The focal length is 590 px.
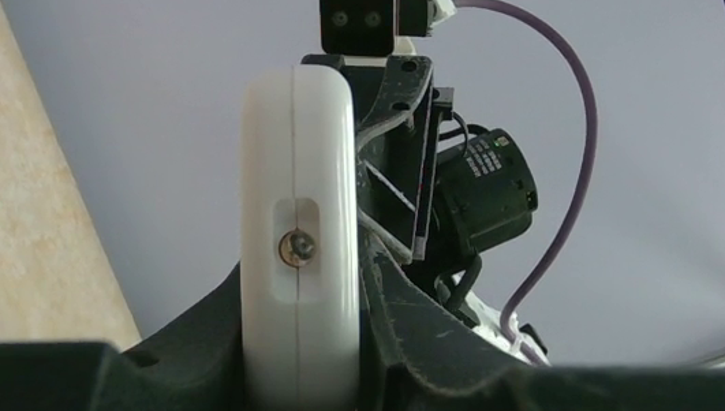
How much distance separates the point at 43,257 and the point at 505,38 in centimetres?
65.8

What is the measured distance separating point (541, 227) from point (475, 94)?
221mm

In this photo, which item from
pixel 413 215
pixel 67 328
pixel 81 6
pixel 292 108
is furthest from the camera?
pixel 81 6

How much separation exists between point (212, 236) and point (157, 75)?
0.241m

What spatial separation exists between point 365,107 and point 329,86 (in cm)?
18.5

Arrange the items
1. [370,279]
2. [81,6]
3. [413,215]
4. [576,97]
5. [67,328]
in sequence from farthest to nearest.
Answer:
[576,97] → [81,6] → [67,328] → [413,215] → [370,279]

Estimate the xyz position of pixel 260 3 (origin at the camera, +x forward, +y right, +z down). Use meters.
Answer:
(0.790, -0.142, -0.279)

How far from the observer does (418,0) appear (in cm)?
30.7

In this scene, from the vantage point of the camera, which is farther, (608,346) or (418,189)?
(608,346)

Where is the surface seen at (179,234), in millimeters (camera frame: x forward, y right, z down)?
(838, -265, 41)

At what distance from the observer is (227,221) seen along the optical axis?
844mm

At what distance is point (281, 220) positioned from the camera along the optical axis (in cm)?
8.3

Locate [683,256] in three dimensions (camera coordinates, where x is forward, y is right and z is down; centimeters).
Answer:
(93.8, 48.6, 7.5)

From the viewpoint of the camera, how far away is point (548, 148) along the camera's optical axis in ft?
2.882

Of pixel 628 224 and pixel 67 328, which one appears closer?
pixel 67 328

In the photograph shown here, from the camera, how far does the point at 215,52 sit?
79.5cm

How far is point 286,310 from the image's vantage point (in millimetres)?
83

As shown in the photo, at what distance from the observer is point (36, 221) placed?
0.614 meters

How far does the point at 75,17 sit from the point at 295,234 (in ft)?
2.702

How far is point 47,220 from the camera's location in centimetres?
63.8

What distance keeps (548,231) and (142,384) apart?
906 mm

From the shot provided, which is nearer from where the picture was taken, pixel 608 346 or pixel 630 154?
pixel 630 154

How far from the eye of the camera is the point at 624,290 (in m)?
0.938
